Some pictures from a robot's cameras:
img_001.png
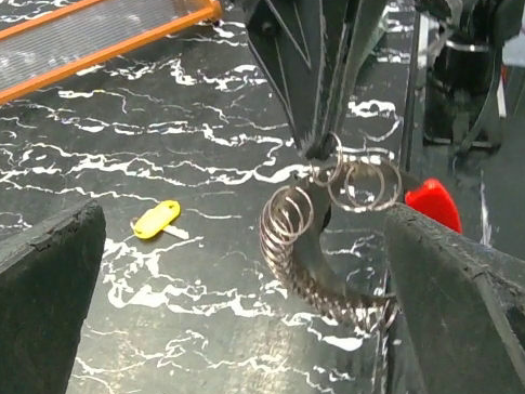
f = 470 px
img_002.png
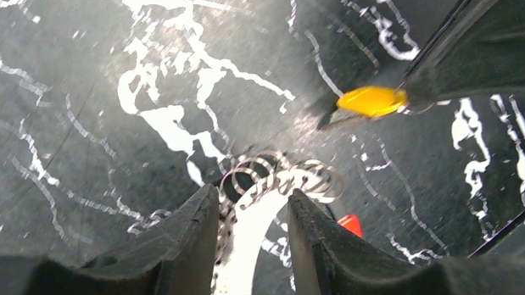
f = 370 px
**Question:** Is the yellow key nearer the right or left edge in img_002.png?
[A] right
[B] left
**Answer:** [A]

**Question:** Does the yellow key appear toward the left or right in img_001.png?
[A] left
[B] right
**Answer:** [A]

